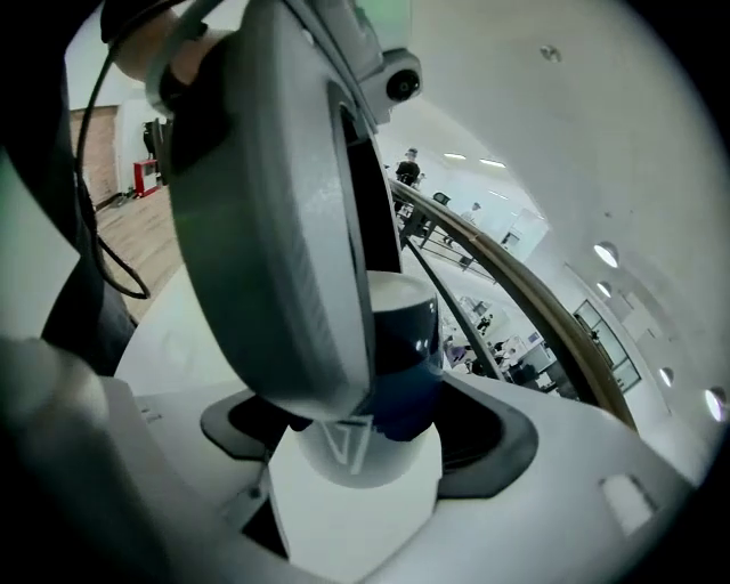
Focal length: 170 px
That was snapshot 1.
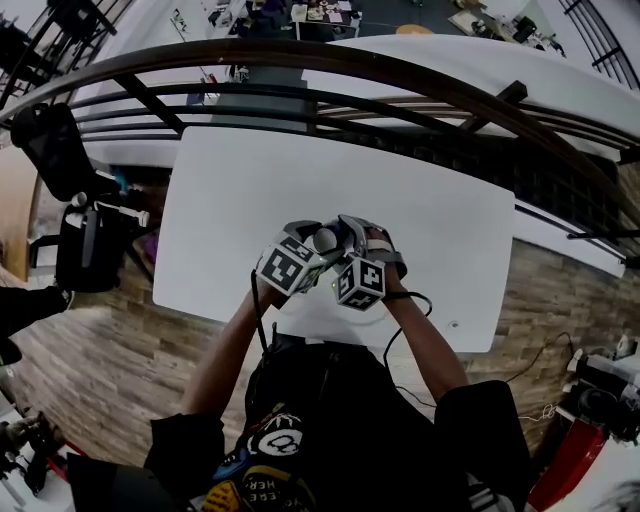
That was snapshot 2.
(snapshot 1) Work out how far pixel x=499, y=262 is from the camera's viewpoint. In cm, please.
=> Somewhere near 40.1 centimeters.
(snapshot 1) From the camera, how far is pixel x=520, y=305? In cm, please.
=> Its depth is about 34.3 centimeters.
